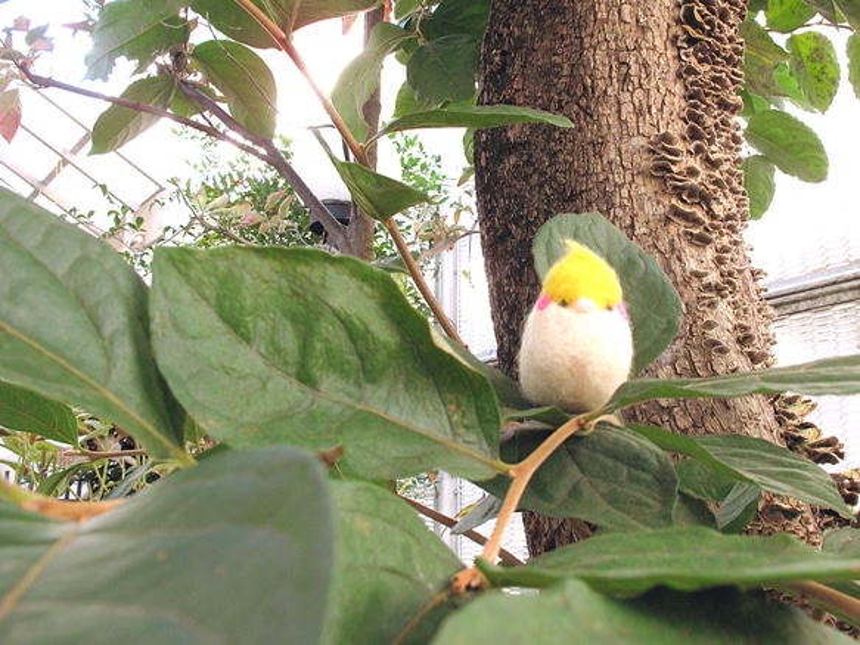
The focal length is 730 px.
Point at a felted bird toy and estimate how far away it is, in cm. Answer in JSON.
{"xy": [576, 335], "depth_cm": 26.0}
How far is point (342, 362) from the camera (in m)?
0.218
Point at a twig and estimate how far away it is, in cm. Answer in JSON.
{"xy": [518, 490], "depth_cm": 21.0}
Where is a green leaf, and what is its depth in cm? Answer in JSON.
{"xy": [316, 360], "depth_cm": 21.5}
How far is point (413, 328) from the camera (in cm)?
22.0
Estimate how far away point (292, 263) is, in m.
0.210
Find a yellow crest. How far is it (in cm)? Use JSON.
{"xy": [583, 278], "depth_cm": 26.2}
